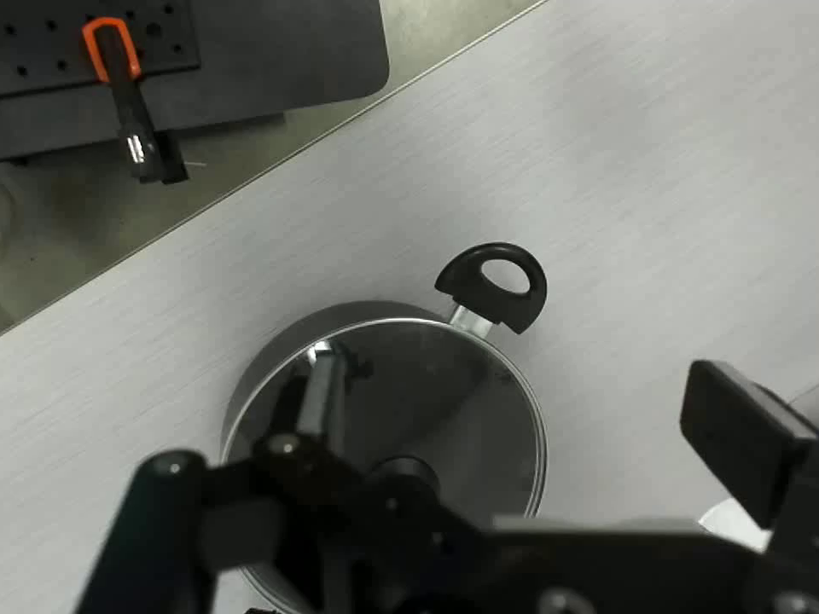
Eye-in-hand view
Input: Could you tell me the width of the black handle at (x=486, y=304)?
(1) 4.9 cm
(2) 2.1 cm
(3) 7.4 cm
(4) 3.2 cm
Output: (3)
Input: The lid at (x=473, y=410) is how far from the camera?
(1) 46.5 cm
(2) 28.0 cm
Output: (1)
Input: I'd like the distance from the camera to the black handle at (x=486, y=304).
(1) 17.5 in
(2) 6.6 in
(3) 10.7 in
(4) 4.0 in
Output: (1)
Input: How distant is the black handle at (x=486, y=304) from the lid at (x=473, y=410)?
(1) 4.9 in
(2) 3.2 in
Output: (2)
